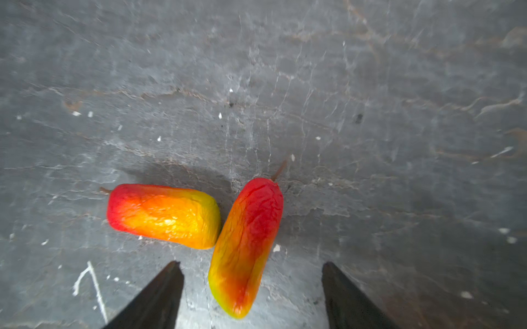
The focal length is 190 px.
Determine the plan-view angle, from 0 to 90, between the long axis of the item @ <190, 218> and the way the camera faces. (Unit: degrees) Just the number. 73
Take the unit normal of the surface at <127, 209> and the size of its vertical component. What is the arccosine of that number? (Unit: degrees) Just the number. 4
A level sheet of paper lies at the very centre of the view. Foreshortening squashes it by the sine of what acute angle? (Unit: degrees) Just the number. 82
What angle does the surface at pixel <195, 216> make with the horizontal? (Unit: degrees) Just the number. 17
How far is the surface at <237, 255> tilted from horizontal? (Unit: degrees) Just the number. 12
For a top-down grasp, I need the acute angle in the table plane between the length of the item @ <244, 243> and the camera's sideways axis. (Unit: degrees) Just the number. 70
